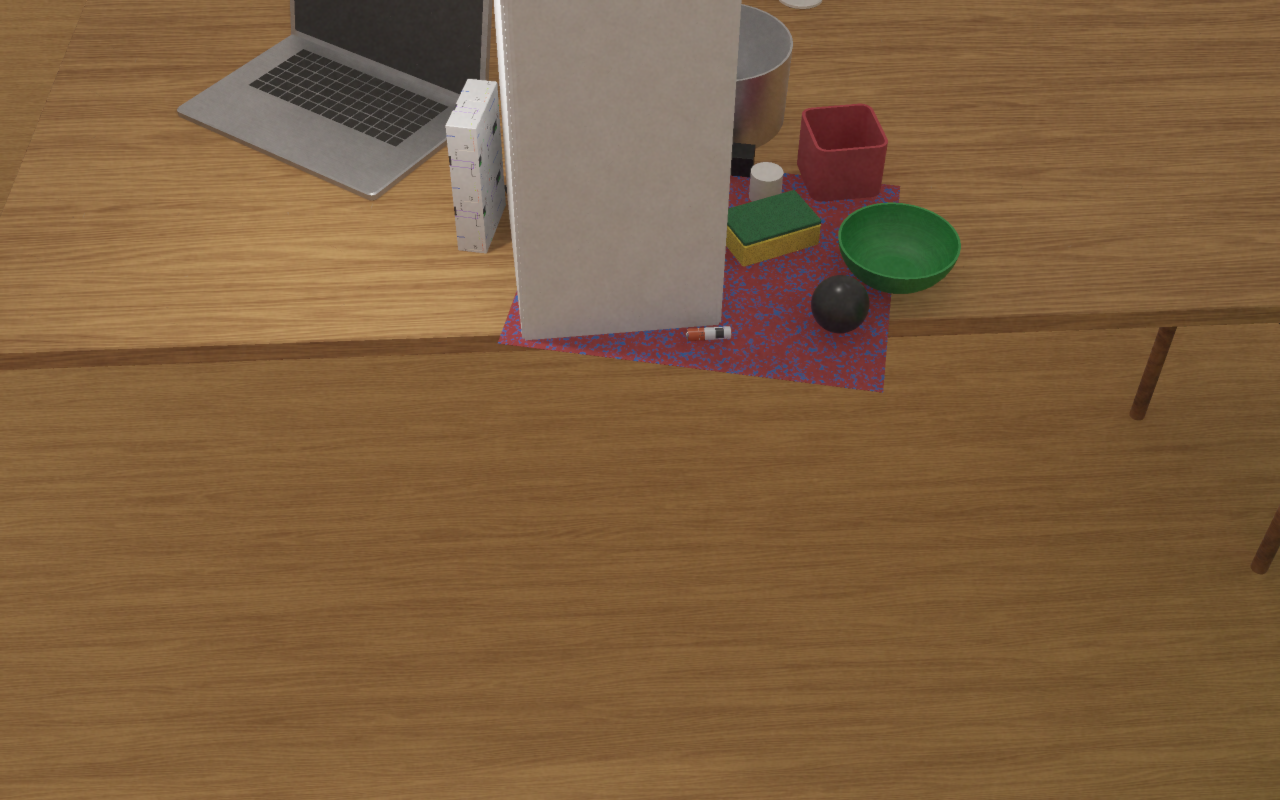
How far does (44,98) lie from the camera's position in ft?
11.247

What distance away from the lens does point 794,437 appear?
2668 millimetres

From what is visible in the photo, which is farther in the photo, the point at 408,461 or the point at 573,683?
the point at 408,461

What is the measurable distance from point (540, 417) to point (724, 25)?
1.371m

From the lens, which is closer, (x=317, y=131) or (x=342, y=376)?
(x=317, y=131)

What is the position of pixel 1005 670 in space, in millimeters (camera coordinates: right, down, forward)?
(580, 429, 2311)

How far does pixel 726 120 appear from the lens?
1.492m

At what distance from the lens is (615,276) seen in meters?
1.621

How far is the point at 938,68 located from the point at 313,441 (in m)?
1.292

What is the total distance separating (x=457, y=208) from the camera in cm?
173.8

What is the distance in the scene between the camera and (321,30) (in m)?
2.077

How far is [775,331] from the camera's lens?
168.5 cm

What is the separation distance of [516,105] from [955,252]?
22.83 inches

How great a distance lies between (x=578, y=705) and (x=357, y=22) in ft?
3.507

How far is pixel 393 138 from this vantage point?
192.9 cm

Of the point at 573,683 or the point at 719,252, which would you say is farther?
the point at 573,683

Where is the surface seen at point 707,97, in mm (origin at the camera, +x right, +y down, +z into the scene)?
(68, -305, 1470)

